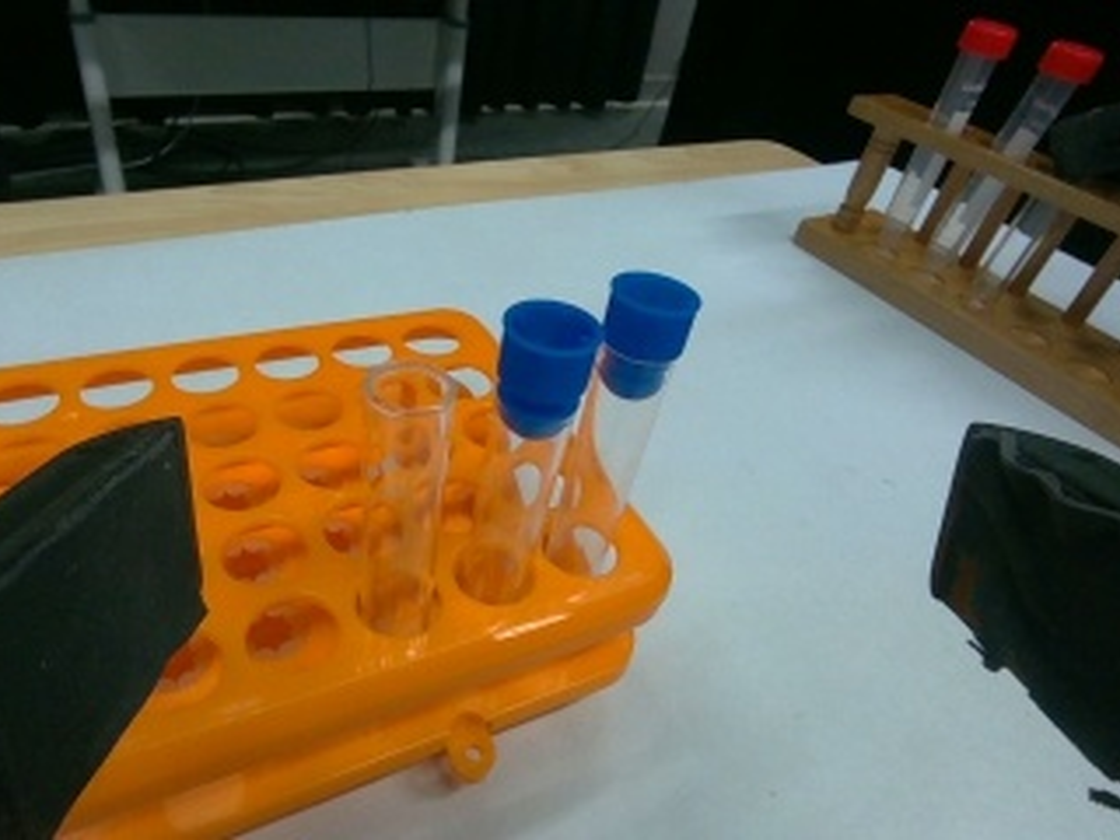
**Question:** To move the red cap near <992, 36> to the centre of the picture, should it be slid right or left?
**Answer:** left

**Question:** If the red cap near <992, 36> and the blue cap near <551, 330> swapped places, would the red cap near <992, 36> look smaller to the camera afterward?
**Answer:** no

**Question:** If the arm must grab whichever item is horizontally nearer the right edge of the image, which does it take, the red cap near <992, 36> or the blue cap near <551, 330>?
**Answer:** the red cap

**Question:** If the robot turned its wrist camera as little as possible so that the orange rack near <306, 705> ended up dead centre, would it turn left or right?
**Answer:** left

